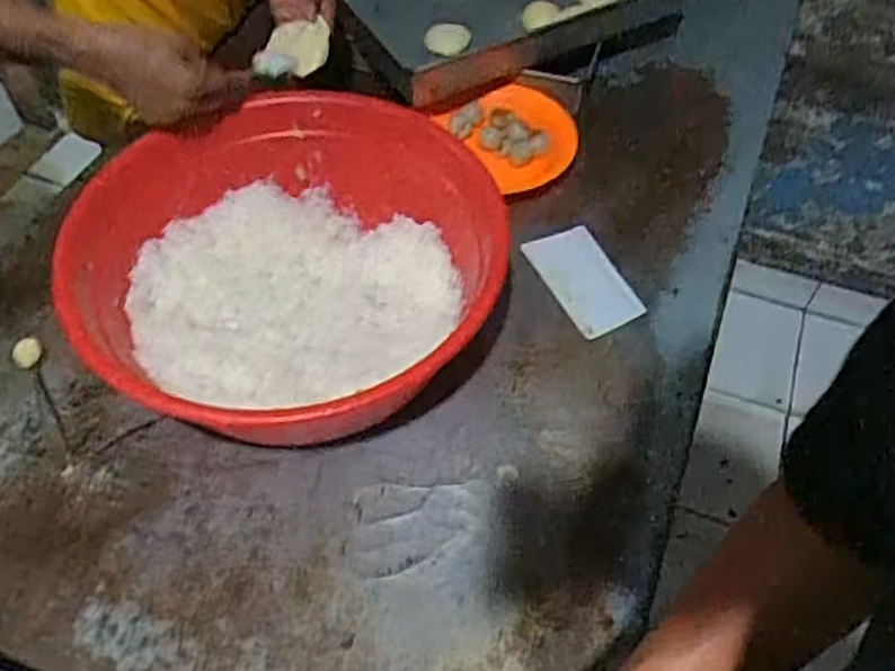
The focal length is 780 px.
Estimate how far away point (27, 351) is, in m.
0.820
